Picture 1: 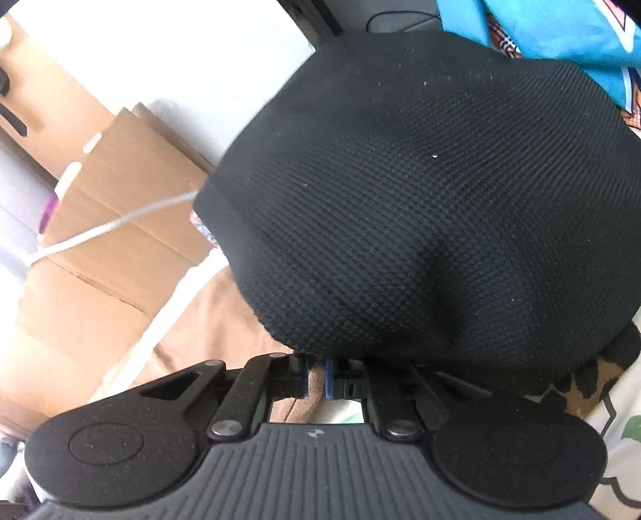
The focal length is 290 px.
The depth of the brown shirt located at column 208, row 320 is 0.259 metres.
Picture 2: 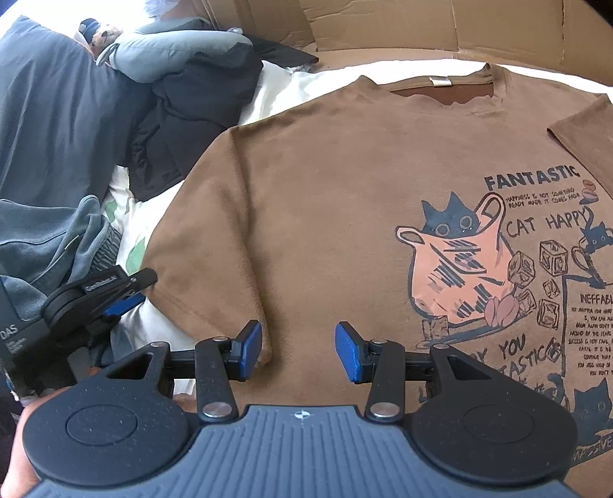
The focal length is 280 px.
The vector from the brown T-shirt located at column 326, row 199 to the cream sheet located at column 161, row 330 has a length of 0.199 metres.
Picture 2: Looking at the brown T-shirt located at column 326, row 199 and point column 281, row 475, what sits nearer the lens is point column 281, row 475.
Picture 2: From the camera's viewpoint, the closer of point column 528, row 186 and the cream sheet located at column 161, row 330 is point column 528, row 186.
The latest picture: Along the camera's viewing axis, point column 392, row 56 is 0.401 metres out.
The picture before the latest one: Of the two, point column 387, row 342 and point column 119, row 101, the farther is point column 119, row 101.
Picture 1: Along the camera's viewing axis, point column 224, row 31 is 0.234 metres out.
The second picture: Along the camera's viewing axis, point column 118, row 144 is 0.371 metres out.
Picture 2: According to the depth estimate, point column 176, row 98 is 0.337 metres from the camera.
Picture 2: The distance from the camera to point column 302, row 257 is 0.226 metres.
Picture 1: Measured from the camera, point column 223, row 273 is 0.285 metres away.
